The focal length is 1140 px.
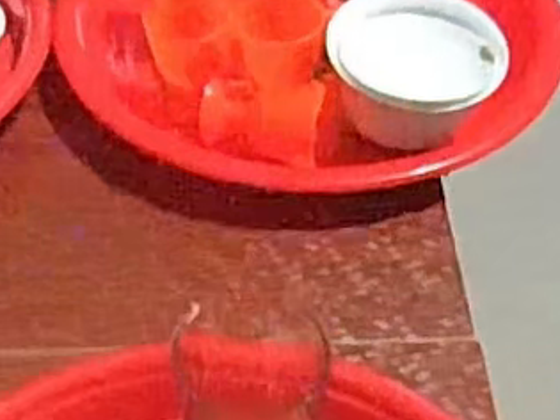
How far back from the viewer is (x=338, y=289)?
1.678 ft

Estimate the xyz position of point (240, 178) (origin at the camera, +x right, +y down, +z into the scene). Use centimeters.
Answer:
(-1.9, -1.5, 54.2)

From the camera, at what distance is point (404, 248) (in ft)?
1.715

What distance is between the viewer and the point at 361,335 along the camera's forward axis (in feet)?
1.612

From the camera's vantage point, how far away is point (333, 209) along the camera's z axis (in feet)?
1.778

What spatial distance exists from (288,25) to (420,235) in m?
0.117

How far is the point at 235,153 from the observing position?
1.785ft

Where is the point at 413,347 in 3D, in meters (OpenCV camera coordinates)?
(0.057, 0.059, 0.485)

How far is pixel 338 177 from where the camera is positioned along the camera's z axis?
0.540m

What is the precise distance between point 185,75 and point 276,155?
0.193 ft

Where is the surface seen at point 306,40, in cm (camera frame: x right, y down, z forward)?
(1.2, -8.0, 53.9)

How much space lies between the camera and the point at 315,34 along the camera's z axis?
539 mm

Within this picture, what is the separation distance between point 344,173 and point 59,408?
0.588 ft

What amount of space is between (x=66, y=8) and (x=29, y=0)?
0.025 metres

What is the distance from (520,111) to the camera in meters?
0.555

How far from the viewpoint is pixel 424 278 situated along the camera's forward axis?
20.02 inches
